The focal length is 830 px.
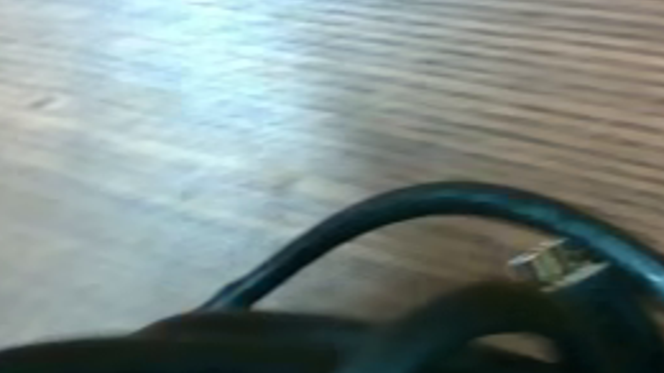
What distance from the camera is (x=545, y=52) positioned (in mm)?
163

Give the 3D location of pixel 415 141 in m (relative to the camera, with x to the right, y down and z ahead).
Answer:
(0.016, -0.009, 0.172)

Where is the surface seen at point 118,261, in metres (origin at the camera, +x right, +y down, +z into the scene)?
(-0.053, 0.019, 0.200)

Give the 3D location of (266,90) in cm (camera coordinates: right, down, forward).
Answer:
(-1.5, -2.1, 18.6)

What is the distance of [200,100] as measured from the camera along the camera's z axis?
0.193 meters

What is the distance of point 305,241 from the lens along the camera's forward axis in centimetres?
17.8

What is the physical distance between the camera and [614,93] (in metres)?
0.158

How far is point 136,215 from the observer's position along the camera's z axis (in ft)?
0.652

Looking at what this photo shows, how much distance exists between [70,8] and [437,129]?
0.103 meters

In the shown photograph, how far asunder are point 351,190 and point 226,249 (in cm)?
3.3

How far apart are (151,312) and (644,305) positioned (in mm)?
109

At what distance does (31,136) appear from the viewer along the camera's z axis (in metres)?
0.214

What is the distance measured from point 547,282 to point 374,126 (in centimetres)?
4.8

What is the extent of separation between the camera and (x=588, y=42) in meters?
0.160

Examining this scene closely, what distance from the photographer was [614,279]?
0.152 meters

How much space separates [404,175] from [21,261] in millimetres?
108

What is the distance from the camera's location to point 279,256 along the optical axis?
7.08 inches
